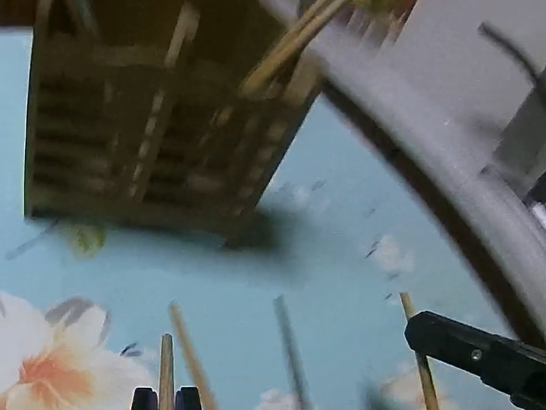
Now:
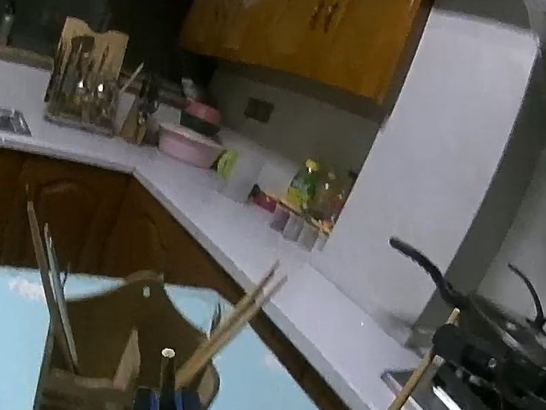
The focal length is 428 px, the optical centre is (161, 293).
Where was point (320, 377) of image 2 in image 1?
[412, 160]
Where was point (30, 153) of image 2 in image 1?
out of view
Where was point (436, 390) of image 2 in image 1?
[534, 209]
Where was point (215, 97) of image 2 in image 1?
out of view
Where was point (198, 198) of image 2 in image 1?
out of view
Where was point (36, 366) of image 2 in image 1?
hidden
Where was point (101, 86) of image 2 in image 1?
out of view
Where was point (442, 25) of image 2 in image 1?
out of view
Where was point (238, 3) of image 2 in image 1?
out of view
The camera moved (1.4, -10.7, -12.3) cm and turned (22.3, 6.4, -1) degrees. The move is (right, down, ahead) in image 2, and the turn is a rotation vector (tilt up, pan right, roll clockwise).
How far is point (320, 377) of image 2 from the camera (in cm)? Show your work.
Same point in image 1: (412, 160)
Lens distortion: too large to triangulate
Depth by eye ≈ 65.2 cm
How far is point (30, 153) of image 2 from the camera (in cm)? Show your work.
Same point in image 1: out of view, so can't triangulate
Depth by eye ≈ 120.1 cm
